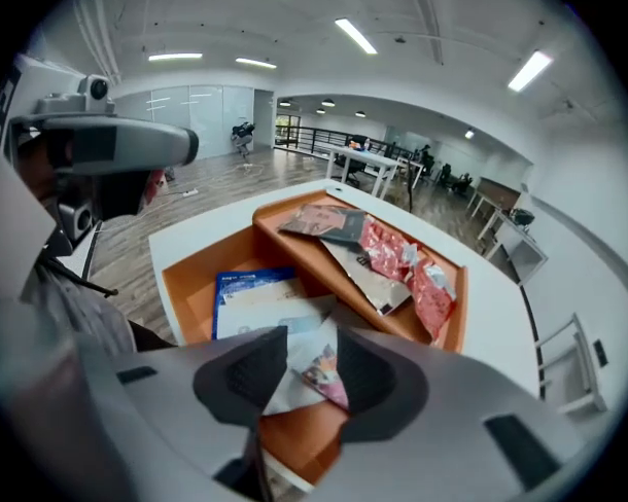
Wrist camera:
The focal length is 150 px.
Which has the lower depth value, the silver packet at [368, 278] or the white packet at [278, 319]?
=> The silver packet
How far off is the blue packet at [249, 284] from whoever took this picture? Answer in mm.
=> ~169 millimeters
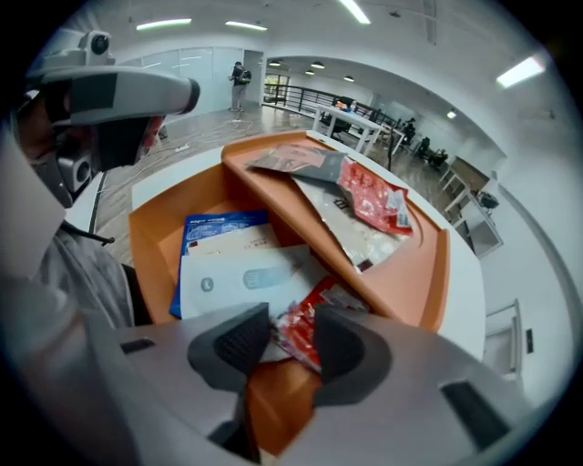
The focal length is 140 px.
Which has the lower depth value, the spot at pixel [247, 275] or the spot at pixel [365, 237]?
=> The spot at pixel [365, 237]
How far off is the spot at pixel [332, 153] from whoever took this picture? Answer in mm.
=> ~135 millimeters
